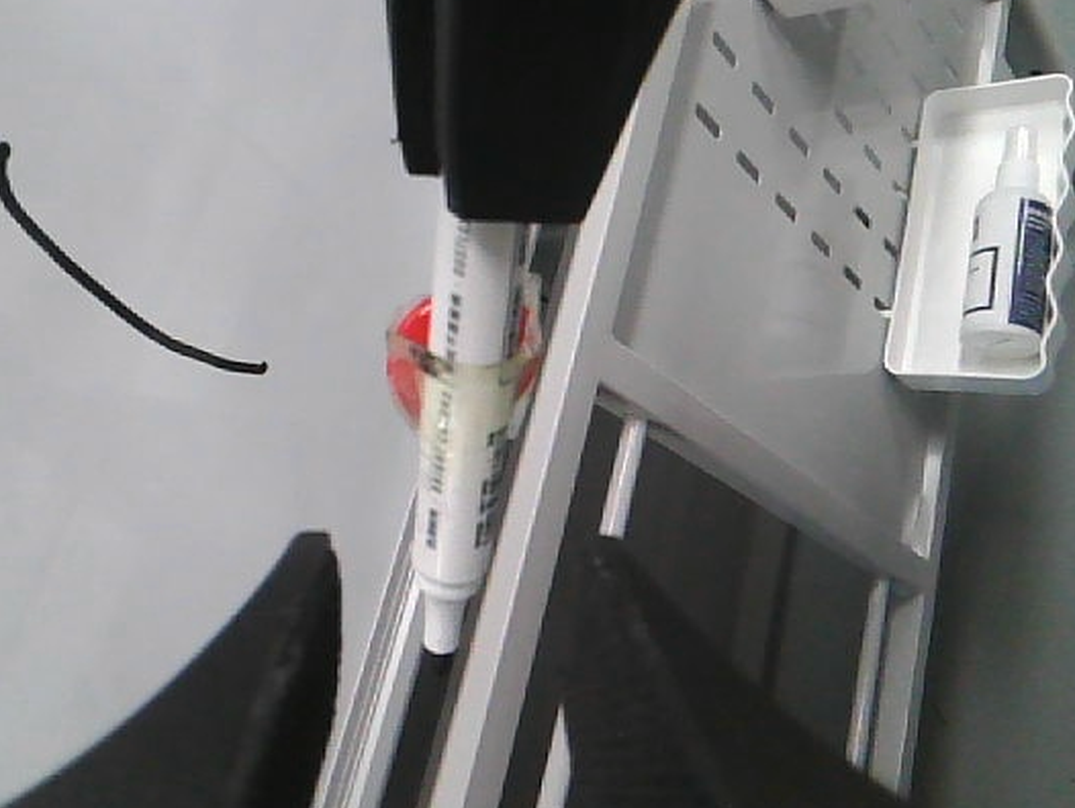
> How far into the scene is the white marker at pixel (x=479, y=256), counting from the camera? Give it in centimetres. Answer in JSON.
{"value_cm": 15.0}
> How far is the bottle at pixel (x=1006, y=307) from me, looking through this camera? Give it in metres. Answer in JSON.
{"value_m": 0.549}
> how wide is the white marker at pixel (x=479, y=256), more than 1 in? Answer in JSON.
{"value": false}
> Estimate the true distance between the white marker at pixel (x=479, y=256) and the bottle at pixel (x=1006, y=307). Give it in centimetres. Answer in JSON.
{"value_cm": 49.6}
